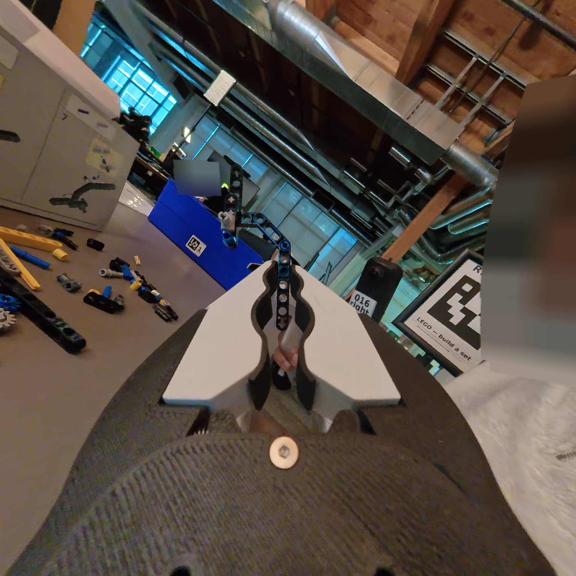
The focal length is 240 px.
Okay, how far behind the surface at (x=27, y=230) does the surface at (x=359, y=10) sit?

7.8 ft.

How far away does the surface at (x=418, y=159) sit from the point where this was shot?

9.3 ft.

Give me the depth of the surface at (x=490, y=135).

8.4 ft.

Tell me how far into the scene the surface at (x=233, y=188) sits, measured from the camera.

0.5 ft.

